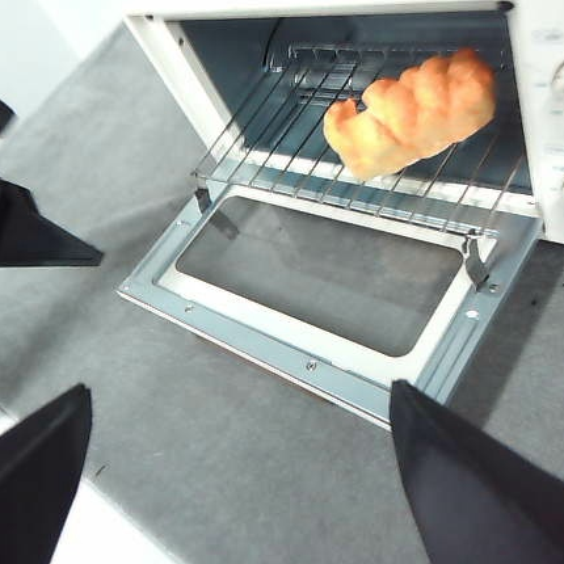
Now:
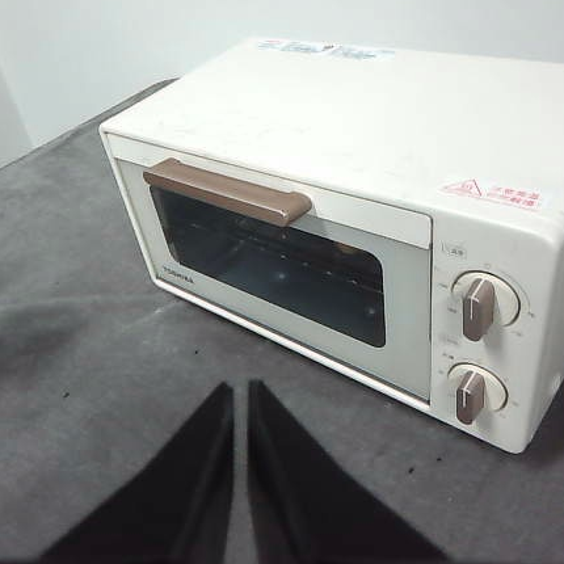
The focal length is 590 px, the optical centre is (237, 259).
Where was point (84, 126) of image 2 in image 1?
[119, 25]
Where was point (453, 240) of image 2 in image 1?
[544, 24]
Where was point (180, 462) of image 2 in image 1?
on the gripper
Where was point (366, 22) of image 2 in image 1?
out of view
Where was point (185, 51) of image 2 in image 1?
out of view
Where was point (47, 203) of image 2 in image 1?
[105, 116]
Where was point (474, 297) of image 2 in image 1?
out of view
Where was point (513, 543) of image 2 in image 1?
out of view
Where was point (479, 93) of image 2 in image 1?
out of view
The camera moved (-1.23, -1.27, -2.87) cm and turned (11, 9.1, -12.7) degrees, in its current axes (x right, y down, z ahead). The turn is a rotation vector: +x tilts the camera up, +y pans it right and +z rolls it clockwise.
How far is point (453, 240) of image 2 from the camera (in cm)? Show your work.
Match in image 1: (544, 24)
Lens distortion: small
Corrected for the turn = (544, 24) rotated by (-11, -9.1, 12.7) degrees = (450, 212)
Disparity in y = 212 - 240 = -28 px
Pixels from centre = 212 - 259 = -47 px
Depth = (focal length * move down - pixels from centre * move ahead) / disparity = (590 * (-1.27) - (-47) * (-2.87)) / (-28) = (-749.3 - 134.89) / (-28) = -884.19 / (-28) = 31.6 cm
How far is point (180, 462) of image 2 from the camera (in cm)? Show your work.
Match in image 1: it moves with the camera, so can't triangulate
Depth by eye ~ 8.8 cm
